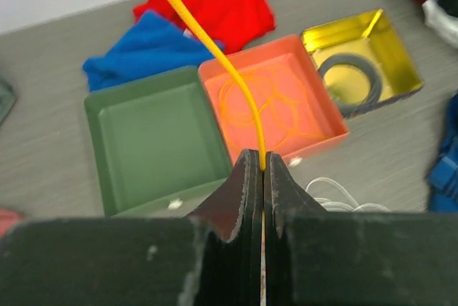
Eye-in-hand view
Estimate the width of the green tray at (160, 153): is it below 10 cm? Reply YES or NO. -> NO.
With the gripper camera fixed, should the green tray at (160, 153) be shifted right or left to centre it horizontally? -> Right.
